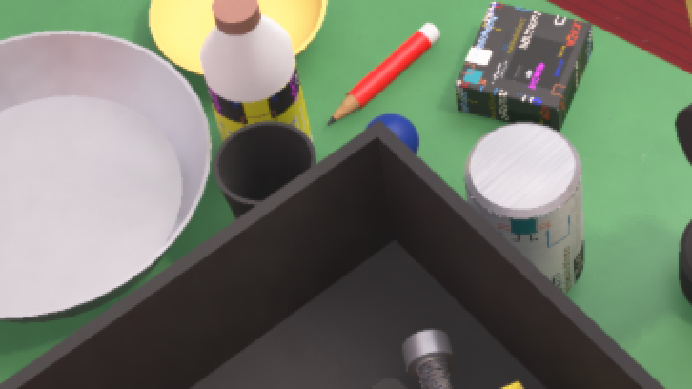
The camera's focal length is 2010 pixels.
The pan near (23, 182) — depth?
143 cm

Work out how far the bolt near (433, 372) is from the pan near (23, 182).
34 cm

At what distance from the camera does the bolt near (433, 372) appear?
127 cm

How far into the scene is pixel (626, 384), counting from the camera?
116 cm

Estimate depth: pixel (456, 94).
141 cm

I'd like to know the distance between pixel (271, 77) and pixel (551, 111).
20 cm

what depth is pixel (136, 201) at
141 cm

